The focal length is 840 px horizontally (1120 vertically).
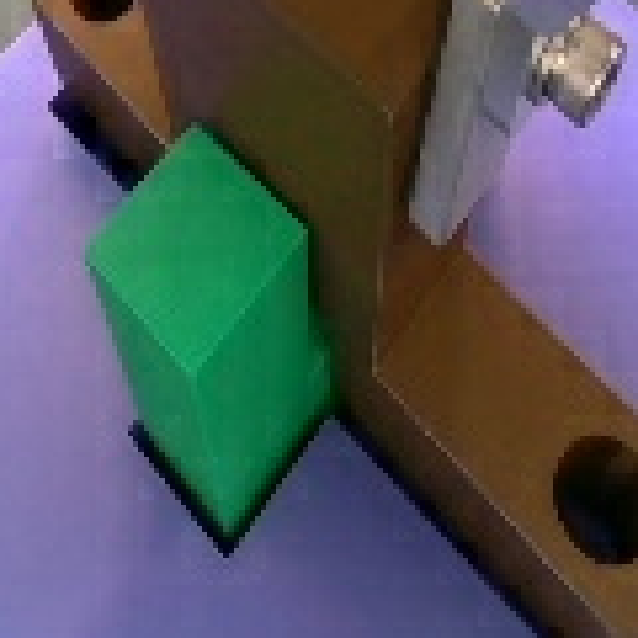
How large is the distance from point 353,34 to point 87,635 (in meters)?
0.115

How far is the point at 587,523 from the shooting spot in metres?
0.198

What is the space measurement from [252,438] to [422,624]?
0.156 ft

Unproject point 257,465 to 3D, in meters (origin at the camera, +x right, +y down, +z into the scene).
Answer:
(-0.013, 0.023, 0.182)

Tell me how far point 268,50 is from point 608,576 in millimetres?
105

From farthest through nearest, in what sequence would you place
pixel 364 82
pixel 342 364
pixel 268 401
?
pixel 342 364 → pixel 268 401 → pixel 364 82

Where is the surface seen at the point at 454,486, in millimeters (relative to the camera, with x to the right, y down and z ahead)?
(29, 27, 189)

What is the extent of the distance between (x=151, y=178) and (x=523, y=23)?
83 millimetres

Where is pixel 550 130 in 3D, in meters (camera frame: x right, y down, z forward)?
(0.062, -0.039, 0.229)

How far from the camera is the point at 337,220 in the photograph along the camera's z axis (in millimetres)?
154

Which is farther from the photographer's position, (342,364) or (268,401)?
(342,364)

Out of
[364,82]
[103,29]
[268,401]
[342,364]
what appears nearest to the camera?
[364,82]

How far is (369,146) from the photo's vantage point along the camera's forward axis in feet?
0.429

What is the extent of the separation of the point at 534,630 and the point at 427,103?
95mm

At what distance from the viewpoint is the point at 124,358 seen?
167mm

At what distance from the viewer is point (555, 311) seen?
0.210 metres

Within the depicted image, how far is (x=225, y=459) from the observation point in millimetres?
165

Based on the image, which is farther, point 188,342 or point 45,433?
point 45,433

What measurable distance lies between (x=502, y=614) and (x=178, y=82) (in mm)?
109

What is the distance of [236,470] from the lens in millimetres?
172

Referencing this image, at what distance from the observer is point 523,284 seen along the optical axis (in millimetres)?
213

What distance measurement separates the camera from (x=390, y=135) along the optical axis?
0.412ft

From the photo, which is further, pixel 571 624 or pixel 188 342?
pixel 571 624
